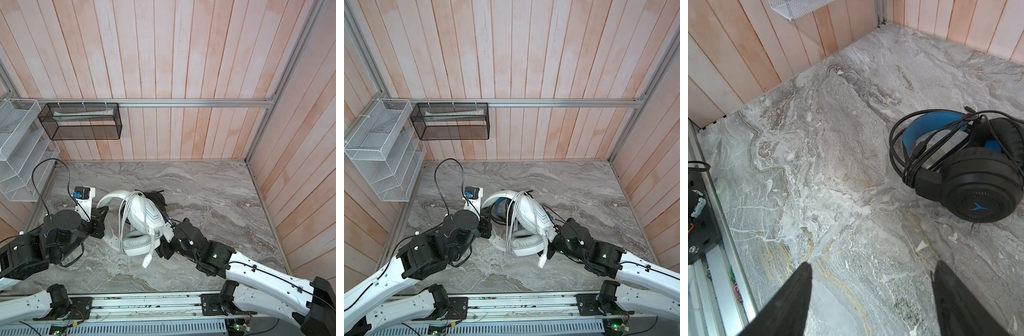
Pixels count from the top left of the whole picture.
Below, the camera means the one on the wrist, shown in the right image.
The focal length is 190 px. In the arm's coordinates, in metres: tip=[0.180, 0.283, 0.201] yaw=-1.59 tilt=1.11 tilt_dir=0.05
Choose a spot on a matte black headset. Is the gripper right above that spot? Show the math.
Matte black headset: at (979, 175)
Spot straight below the gripper: (891, 296)
Offset right in the picture ≈ 0.116 m
Offset up in the picture ≈ 0.102 m
Picture right, in the arm's axes = (cos(yaw), sin(yaw)) = (cos(-1.59), sin(-1.59)) = (-0.019, -1.000)
Picture up, in the arm's axes = (-sin(yaw), cos(yaw)) = (1.000, -0.019)
Move = offset right * picture right + offset up * picture up = 0.116 * (-0.019, -1.000) + 0.102 * (1.000, -0.019) = (0.100, -0.118) m
Target = tip + move = (0.180, 0.283) + (0.100, -0.118) = (0.280, 0.165) m
Length of the move = sqrt(0.100^2 + (-0.118)^2) = 0.155 m
Lined up (within 0.02 m)? 0.155 >= 0.02, so no
